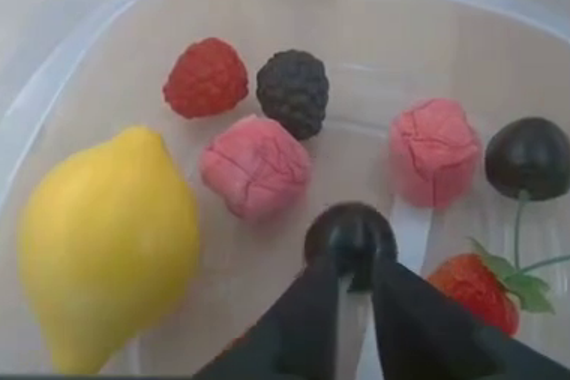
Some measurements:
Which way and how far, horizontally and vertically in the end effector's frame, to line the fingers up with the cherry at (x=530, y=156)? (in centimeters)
Right by 5.5 cm, up by 2.2 cm.
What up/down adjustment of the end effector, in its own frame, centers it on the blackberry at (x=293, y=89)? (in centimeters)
Up by 3.9 cm.
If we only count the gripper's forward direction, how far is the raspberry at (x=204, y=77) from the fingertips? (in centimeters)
~5.9 cm.
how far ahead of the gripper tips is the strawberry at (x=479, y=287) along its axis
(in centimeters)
~1.6 cm.
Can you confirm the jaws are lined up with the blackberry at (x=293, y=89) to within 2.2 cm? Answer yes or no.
No.
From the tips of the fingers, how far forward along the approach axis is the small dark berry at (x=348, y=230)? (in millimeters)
~23 mm.
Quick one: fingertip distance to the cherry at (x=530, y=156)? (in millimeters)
~72 mm.
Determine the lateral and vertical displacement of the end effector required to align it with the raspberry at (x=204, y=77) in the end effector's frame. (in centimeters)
Left by 4.1 cm, up by 4.2 cm.
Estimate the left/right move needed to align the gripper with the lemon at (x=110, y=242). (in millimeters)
Left by 56 mm.
